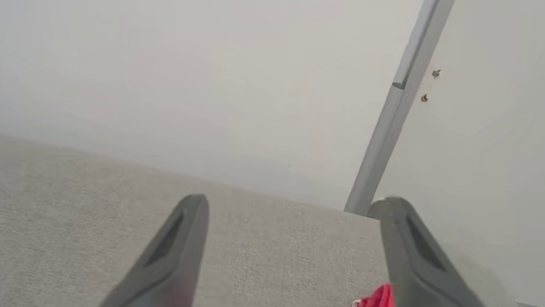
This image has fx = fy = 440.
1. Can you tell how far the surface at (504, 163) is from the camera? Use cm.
71.2 centimetres.
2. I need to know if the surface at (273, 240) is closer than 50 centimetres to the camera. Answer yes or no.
Yes.
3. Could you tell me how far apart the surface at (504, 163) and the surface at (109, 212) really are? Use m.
0.627 metres.
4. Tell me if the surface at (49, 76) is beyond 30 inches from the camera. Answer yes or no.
No.
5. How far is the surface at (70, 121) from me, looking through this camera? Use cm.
59.4 centimetres.
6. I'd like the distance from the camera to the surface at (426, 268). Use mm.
85 millimetres.
